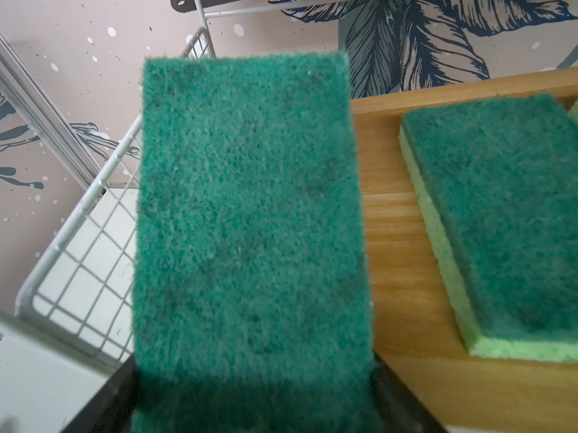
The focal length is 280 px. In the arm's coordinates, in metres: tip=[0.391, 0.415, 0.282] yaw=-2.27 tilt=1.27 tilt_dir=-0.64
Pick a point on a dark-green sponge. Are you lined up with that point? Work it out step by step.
Dark-green sponge: pixel (242, 224)
Spot straight below the gripper: (250, 354)
Error right in the picture ≈ 0.006 m (measured parallel to the ground, though from here the point appears left of the landing spot)
Error up in the picture ≈ 0.019 m
Picture right, in the arm's axes = (cos(yaw), sin(yaw)) = (cos(-2.27), sin(-2.27)) = (-0.644, -0.765)
Picture up, in the arm's axes = (-sin(yaw), cos(yaw)) = (0.765, -0.644)
Move = error right · picture right + error up · picture up = 0.006 · (-0.644, -0.765) + 0.019 · (0.765, -0.644) = (0.011, -0.017) m
Target = tip + move = (0.391, 0.415) + (0.011, -0.017) = (0.402, 0.398) m
Length of the move = √(0.011² + (-0.017)²) = 0.02025 m
Lined up (within 0.02 m)? 0.02025 ≥ 0.02, so no
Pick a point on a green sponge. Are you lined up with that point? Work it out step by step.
Green sponge: pixel (537, 210)
Spot straight below the gripper: (250, 354)
Error right in the picture ≈ 0.110 m
Error up in the picture ≈ 0.037 m
Picture right, in the arm's axes = (cos(yaw), sin(yaw)) = (cos(-2.27), sin(-2.27)) = (-0.644, -0.765)
Picture up, in the arm's axes = (-sin(yaw), cos(yaw)) = (0.765, -0.644)
Move = error right · picture right + error up · picture up = 0.110 · (-0.644, -0.765) + 0.037 · (0.765, -0.644) = (-0.043, -0.108) m
Target = tip + move = (0.391, 0.415) + (-0.043, -0.108) = (0.348, 0.307) m
Length of the move = √((-0.043)² + (-0.108)²) = 0.116 m
Lined up (within 0.02 m)? 0.116 ≥ 0.02, so no
